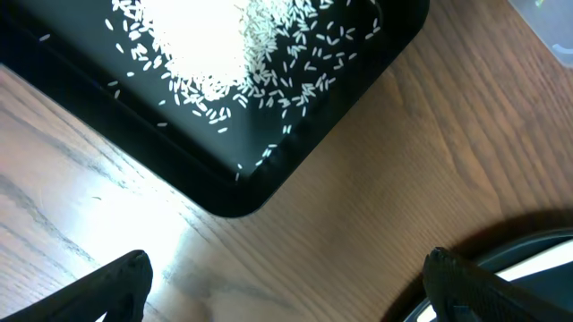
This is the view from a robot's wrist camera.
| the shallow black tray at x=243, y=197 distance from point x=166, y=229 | 70 millimeters |
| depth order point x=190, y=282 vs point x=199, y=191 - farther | Point x=190, y=282 |
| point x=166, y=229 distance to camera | 218 millimeters |
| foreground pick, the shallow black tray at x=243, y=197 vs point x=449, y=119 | The shallow black tray at x=243, y=197 |
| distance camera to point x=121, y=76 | 185 millimeters |
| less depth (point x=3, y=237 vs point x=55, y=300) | Point x=55, y=300 |
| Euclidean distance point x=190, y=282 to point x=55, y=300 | 186 millimeters |
